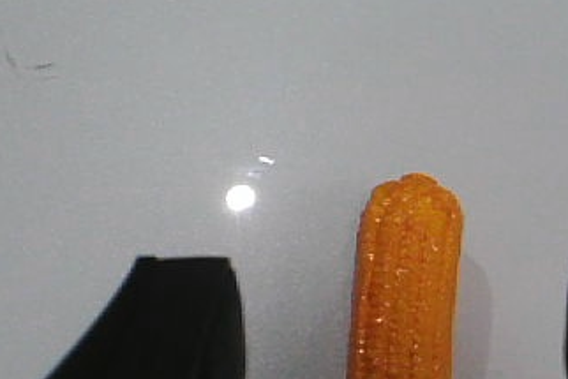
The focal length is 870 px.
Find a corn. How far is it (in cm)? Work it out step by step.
Pixel: (399, 365)
Edges: (349, 345), (451, 352)
Size in pixels = √((451 - 349)² + (352 - 345)²) = 102 px
Physical size ≈ 4.0 cm
Depth = focal length × physical size / size in pixels = 870 × 4.0 / 102 = 34.1 cm
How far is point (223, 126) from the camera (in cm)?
45.1
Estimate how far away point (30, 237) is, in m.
0.42
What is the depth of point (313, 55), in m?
0.48
